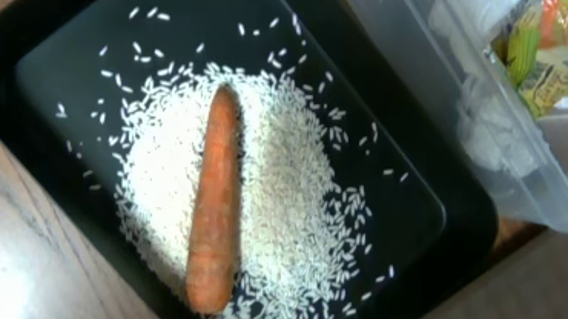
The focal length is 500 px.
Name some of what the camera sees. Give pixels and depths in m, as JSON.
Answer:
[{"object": "black tray", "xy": [59, 23], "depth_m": 0.280}, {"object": "snack wrapper", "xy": [550, 39], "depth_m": 0.291}, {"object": "sausage", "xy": [214, 200], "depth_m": 0.279}]

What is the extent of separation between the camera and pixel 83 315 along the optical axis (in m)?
0.283

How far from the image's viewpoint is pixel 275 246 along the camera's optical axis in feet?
0.997

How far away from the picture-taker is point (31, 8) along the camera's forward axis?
0.250 meters

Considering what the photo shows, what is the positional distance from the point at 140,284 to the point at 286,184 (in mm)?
106

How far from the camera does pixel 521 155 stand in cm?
26.5

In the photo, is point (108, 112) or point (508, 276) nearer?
point (108, 112)

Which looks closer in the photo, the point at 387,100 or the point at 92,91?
the point at 92,91

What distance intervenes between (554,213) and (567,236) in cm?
10.4

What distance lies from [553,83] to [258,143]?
15.8 cm

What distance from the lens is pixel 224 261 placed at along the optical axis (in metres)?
0.278

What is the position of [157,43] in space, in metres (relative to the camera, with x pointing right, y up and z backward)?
(-0.076, 0.069, -0.295)

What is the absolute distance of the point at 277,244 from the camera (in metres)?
0.304

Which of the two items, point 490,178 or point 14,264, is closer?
point 14,264

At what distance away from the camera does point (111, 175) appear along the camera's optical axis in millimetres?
287

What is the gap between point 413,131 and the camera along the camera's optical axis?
12.32 inches

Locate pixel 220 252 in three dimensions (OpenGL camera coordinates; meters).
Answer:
(-0.036, -0.052, -0.276)

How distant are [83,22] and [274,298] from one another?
20.1 cm
